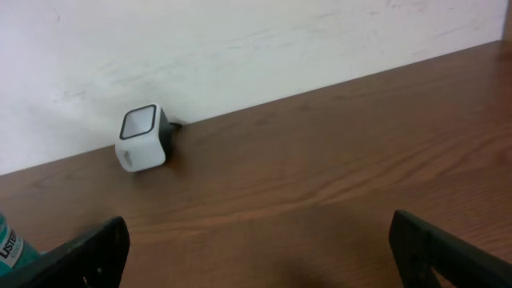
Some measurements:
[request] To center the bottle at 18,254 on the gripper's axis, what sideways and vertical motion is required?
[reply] Left 253 millimeters, then down 153 millimeters.
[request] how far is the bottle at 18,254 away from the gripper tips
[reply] About 322 millimeters.
